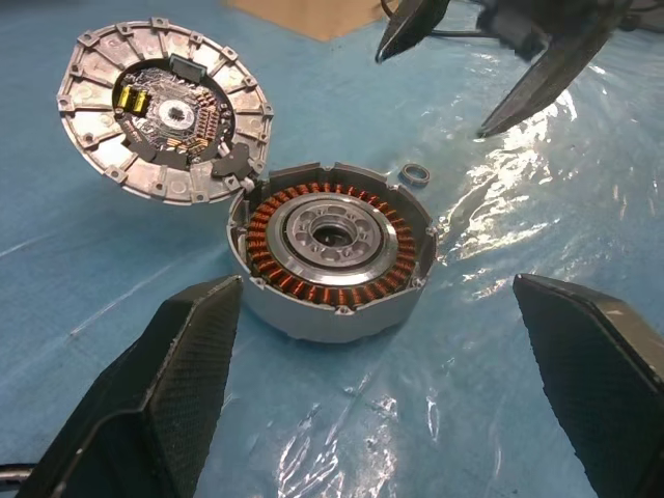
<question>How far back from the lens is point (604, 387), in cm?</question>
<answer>6.9 cm</answer>
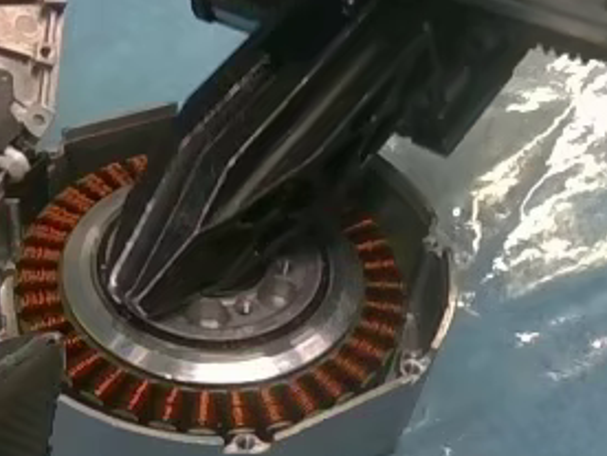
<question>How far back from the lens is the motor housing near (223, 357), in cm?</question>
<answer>15.2 cm</answer>
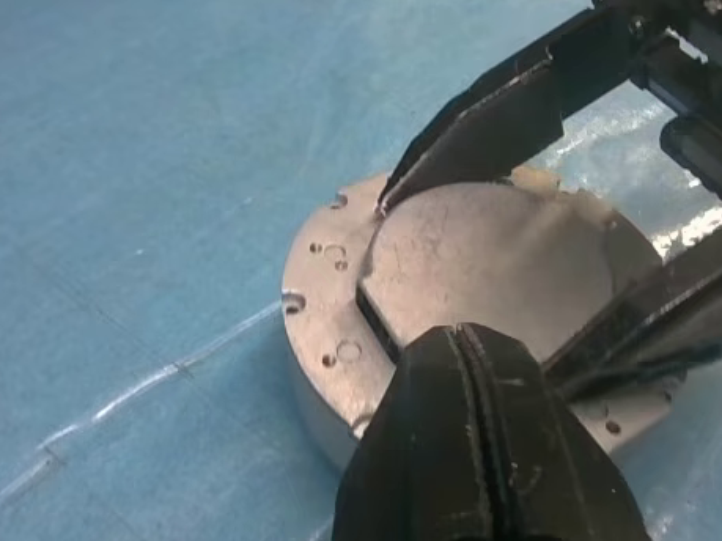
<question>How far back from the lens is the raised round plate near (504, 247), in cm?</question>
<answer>14.1 cm</answer>
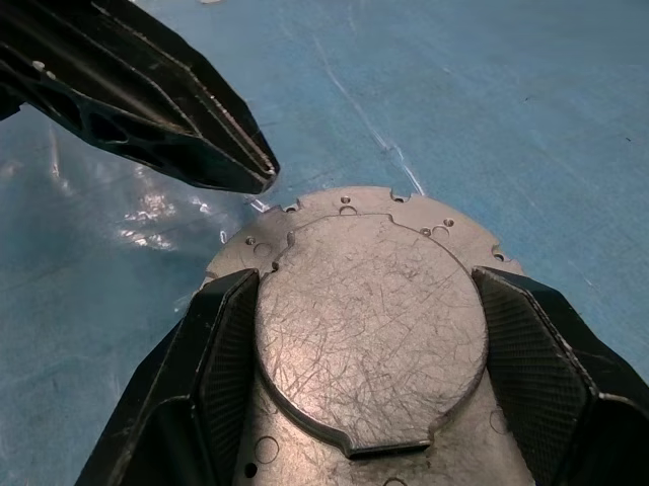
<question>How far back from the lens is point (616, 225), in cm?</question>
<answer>16.0 cm</answer>
